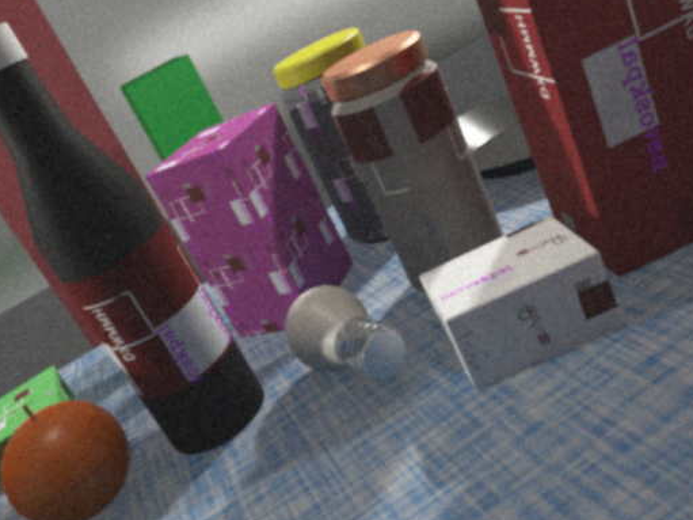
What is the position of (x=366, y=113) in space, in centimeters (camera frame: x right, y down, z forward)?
(1.0, -7.4, 34.3)

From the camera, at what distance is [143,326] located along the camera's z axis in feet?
1.076

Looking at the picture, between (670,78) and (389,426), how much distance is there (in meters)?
0.199

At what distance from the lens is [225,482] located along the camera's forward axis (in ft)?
1.087

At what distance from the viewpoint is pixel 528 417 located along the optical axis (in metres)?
0.286

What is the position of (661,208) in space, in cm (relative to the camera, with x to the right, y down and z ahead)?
(14.8, -2.4, 33.1)

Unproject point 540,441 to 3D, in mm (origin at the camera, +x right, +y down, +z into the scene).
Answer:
(75, 71, 272)

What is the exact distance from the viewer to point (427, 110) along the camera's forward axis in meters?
0.346

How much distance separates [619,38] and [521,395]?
0.158 meters

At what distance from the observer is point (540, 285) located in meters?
0.296

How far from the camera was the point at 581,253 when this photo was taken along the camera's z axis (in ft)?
0.976

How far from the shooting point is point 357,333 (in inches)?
13.03

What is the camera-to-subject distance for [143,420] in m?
0.420

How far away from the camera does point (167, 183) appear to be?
40.7 centimetres
